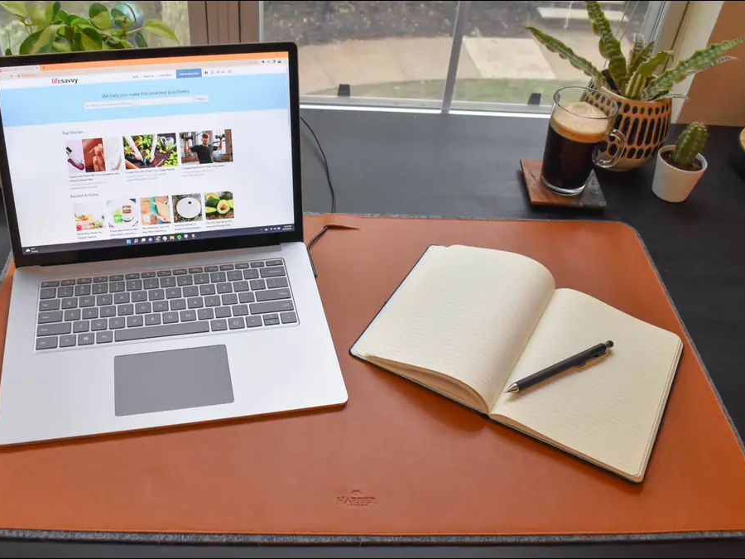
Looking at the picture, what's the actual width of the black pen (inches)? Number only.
0.4

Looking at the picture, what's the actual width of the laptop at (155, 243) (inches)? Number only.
15.1

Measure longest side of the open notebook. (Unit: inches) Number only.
11.5

